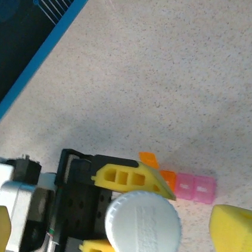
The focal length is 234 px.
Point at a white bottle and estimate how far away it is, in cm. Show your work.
Location: (144, 230)
Edge pixels: (114, 248), (175, 208)
Span in pixels = sqrt((175 - 114)^2 + (248 - 208)^2) = 73 px
Real span: about 4.1 cm
Distance from the camera = focal length * real span / span in pixels = 234 * 4.1 / 73 = 13.1 cm
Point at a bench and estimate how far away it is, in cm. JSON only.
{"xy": [182, 74], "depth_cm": 46.7}
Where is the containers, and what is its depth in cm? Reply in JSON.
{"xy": [185, 184], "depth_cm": 36.1}
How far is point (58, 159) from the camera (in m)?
0.531
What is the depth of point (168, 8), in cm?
55.7
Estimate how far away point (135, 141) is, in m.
0.458
